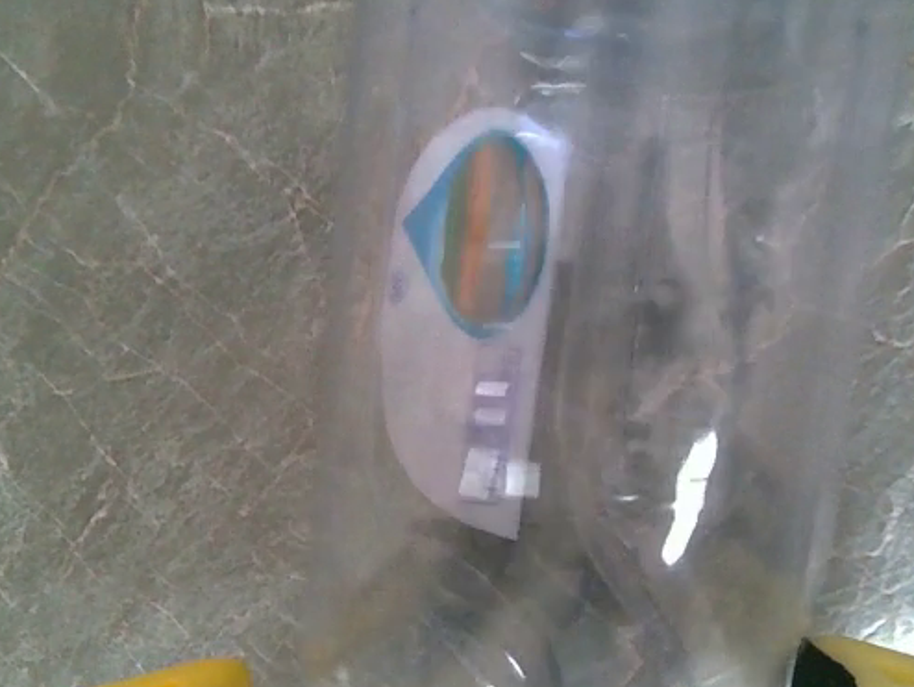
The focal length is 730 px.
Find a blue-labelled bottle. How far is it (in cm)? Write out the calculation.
Pixel: (613, 213)
Edges: (322, 377), (843, 429)
Size in the image = √((843 − 322)² + (429 − 377)²) = 524 px
Physical size ≈ 8.0 cm
Distance from the camera = focal length × physical size / size in the image = 730 × 8.0 / 524 = 11.1 cm
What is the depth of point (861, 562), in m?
0.11
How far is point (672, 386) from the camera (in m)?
0.11
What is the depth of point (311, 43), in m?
0.11
